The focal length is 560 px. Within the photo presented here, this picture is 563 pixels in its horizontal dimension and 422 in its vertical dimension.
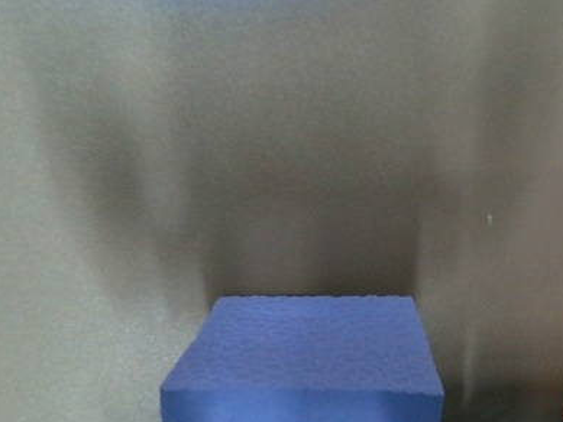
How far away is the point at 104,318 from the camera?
174mm

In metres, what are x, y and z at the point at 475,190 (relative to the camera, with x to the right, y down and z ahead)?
(0.061, -0.007, 0.171)

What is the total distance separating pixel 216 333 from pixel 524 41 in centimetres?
12.0

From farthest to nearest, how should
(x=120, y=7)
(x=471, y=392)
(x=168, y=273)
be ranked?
(x=471, y=392)
(x=168, y=273)
(x=120, y=7)

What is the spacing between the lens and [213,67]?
15.6cm

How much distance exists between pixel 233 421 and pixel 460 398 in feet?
0.369

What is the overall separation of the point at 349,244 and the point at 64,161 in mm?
84

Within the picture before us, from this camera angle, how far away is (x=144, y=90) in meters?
0.157

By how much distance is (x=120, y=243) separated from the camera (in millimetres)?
168

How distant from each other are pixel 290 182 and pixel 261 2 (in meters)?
0.050

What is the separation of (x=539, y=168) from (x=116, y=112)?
12.7 centimetres

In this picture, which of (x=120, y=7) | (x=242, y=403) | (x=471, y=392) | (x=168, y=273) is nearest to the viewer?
(x=242, y=403)

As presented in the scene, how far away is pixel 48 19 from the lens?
15.1cm

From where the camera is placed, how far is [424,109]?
163 millimetres

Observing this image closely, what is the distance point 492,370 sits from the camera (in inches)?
7.50

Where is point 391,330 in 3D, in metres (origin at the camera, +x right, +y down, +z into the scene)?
(0.028, 0.030, 0.139)

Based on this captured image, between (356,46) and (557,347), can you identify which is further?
(557,347)

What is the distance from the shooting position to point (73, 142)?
0.523 feet

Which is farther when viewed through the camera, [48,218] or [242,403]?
[48,218]

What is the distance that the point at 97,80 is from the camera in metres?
0.155

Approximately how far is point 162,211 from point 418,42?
0.088 metres

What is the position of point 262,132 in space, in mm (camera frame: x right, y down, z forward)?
(-5, -22, 162)
